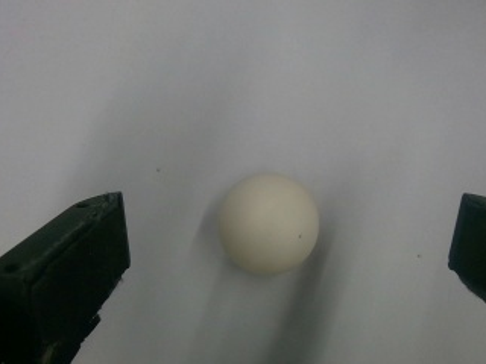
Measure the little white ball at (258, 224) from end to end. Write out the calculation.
Actual size ≈ 3.7 cm
Edge pixels: (217, 224), (319, 224)
Size in pixels = 319 - 217 = 102 px
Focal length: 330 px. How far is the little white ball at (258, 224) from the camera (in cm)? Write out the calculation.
Depth = focal length · actual size / size in pixels = 330 · 3.7 / 102 = 12.0 cm
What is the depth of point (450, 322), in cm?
13.9
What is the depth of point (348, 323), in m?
0.14
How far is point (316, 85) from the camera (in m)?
0.16
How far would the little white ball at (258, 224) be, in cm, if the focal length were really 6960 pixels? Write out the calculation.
Depth = focal length · actual size / size in pixels = 6960 · 3.7 / 102 = 252.5 cm
